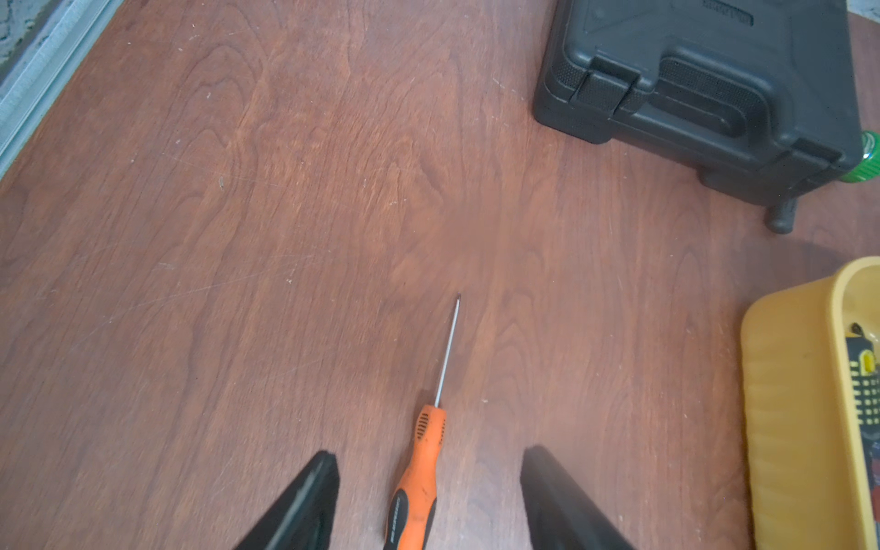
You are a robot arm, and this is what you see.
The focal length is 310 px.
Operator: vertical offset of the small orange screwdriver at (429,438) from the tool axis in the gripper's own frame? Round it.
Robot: Move 3 in down.
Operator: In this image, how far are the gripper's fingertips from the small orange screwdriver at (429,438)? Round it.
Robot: It measures 4 in.
